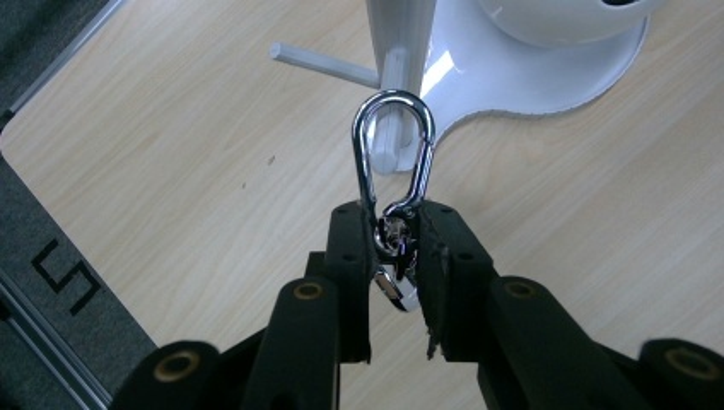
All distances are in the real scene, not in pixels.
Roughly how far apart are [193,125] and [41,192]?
0.161m

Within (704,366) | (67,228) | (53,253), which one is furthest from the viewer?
(53,253)

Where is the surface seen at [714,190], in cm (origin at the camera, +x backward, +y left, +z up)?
(-28.8, -27.6, 1.2)

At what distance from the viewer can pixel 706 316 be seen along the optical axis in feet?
0.940

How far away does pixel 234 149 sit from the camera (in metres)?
0.327

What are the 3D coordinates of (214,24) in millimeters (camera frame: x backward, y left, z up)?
(-333, 134, 163)

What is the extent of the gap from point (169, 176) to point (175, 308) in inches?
4.66

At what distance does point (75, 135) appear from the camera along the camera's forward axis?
1.122ft

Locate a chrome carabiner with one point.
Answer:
[393, 161]

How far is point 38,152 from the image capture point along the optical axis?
0.345 m

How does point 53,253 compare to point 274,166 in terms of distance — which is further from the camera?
point 53,253

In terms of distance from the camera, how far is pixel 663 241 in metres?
0.291

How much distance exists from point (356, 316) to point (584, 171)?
11.40 inches

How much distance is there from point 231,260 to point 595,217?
305 millimetres

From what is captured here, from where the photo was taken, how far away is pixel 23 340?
3.459 ft

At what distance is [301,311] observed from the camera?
6.6 centimetres

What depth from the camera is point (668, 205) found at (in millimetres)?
291

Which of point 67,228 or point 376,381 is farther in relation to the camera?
point 67,228
